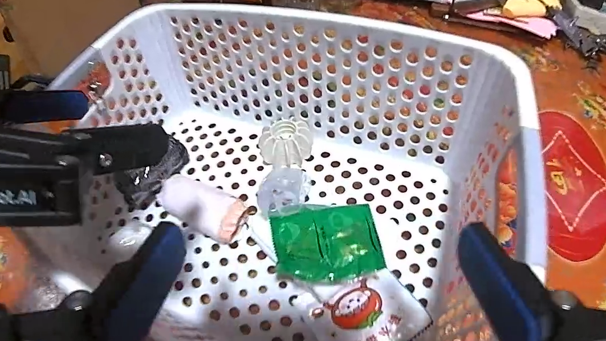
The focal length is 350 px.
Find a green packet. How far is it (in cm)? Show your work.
Location: (320, 244)
Edges: (276, 252), (377, 232)
Apparent size = sqrt((377 - 276)^2 + (252 - 232)^2) = 103 px
Actual size: about 6.6 cm
Distance = focal length * actual size / apparent size = 350 * 6.6 / 103 = 22.4 cm
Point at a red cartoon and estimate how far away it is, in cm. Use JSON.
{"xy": [358, 308], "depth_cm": 19.9}
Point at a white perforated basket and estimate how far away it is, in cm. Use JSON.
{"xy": [415, 118], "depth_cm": 25.7}
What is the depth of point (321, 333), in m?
0.19
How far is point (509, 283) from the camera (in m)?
0.08
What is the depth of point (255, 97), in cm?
30.4
